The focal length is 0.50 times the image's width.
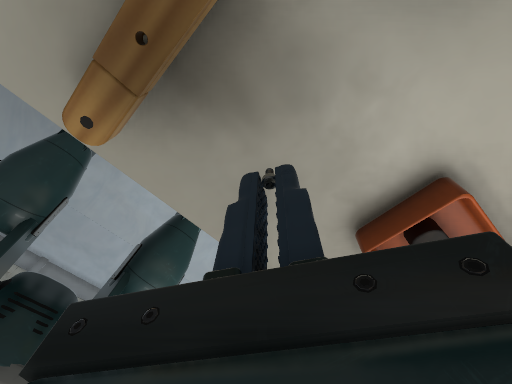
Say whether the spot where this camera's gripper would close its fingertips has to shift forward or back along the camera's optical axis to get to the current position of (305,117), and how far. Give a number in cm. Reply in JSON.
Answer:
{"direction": "forward", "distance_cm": 4.3}

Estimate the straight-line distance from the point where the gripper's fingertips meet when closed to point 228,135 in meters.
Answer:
0.071

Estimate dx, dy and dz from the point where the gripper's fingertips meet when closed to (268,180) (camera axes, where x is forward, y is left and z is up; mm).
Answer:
(-2, 1, 2)

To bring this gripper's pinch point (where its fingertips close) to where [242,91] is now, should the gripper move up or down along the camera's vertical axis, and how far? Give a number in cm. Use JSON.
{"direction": "up", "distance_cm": 6.6}

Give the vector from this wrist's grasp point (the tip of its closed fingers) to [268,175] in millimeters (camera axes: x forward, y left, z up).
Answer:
(-6, 2, 4)

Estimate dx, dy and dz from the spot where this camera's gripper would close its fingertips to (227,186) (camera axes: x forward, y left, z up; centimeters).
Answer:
(7.6, 3.3, 0.0)

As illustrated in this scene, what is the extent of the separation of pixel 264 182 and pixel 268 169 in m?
0.013

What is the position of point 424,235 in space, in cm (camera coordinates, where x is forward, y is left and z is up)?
(21.8, -13.8, -3.6)

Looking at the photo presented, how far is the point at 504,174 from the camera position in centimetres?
21.2

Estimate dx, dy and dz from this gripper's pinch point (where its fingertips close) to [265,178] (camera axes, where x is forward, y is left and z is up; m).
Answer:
(-0.006, 0.003, 0.003)

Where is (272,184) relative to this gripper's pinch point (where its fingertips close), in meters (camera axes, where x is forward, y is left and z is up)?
(-0.003, -0.001, -0.001)

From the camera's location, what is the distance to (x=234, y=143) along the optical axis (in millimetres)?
208

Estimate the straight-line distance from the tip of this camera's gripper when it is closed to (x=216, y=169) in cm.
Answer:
8.1

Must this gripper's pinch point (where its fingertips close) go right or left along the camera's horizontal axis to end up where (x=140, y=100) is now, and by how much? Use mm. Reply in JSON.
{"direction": "left", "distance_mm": 77}

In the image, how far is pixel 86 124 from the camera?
6.16 inches

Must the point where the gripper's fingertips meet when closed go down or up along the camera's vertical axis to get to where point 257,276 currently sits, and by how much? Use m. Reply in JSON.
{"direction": "down", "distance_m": 0.026}

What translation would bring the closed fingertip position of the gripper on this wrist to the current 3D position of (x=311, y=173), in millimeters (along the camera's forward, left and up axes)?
(66, -37, 10)

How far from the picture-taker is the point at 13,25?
0.565 feet
